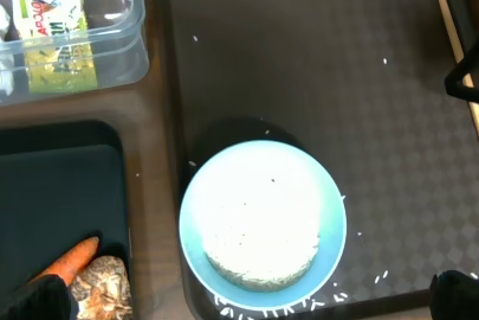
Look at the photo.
Is a small rightward camera yaw a good way to centre the carrot @ (76, 258)? no
To centre the carrot @ (76, 258), which direction would be productive to pan, right or left? left
